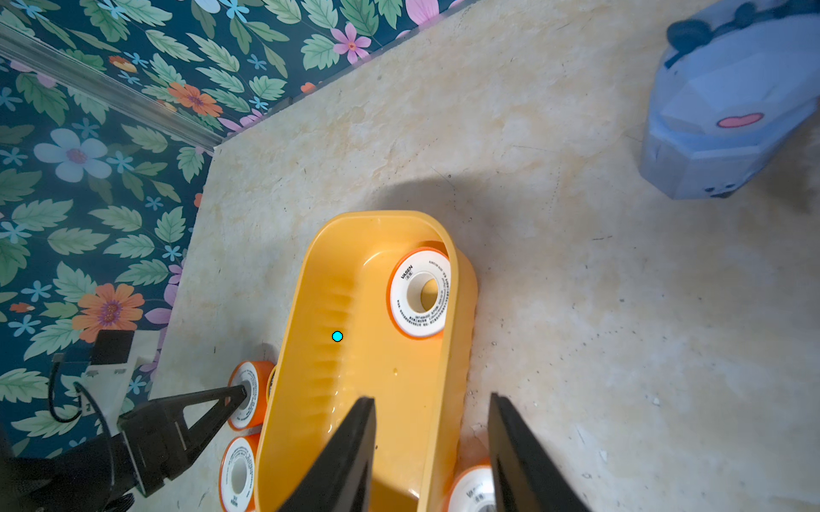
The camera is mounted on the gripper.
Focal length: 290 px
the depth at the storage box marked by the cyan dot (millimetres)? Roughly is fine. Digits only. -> 288
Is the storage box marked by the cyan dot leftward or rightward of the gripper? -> left
